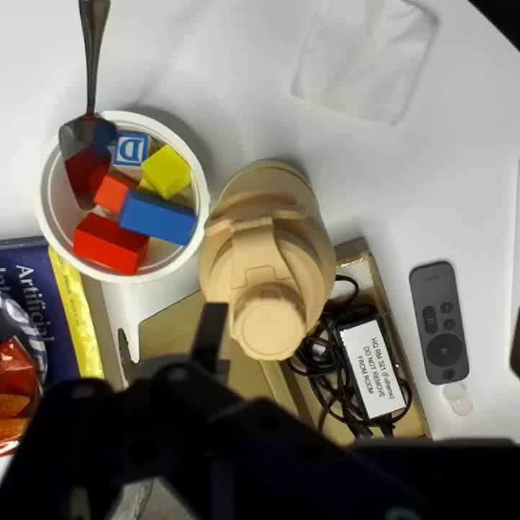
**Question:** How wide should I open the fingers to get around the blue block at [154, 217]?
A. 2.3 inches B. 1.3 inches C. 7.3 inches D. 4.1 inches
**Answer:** B

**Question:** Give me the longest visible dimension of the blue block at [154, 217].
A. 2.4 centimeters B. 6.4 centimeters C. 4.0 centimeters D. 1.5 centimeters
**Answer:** B

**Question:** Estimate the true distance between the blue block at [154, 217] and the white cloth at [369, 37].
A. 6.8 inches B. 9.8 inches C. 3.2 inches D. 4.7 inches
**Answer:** B

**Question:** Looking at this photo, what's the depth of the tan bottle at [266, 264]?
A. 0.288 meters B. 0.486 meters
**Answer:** A

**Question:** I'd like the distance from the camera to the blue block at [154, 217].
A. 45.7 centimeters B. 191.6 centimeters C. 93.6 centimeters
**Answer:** A

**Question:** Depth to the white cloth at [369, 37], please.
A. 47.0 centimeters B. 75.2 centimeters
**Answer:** A

